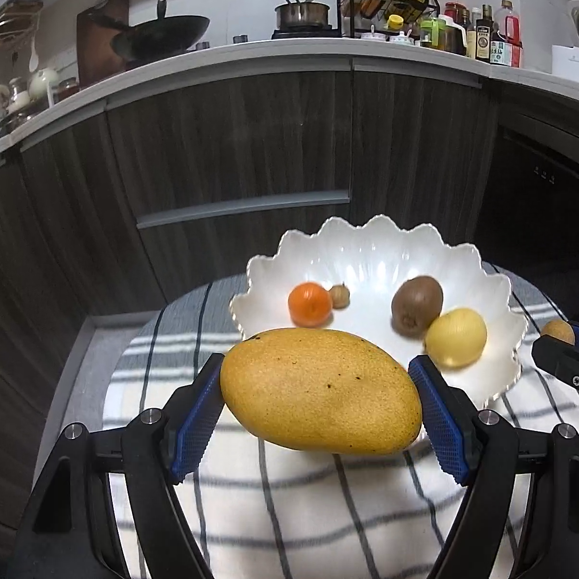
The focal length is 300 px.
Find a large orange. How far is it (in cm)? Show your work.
Position in the image: (311, 304)
Endpoints: (288, 310), (330, 299)
Apparent size = sqrt((330 - 288)**2 + (310 - 299)**2) = 43 px
Real size ~ 4.4 cm
Distance = focal length * real size / apparent size = 300 * 4.4 / 43 = 30.7 cm
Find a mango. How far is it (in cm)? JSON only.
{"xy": [308, 389], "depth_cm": 9.0}
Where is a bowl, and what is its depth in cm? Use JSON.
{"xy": [374, 257], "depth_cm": 36.8}
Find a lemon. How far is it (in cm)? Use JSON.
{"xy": [454, 341], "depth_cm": 24.3}
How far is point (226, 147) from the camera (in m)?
0.611
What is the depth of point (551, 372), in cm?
11.1
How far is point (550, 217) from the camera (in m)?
0.496
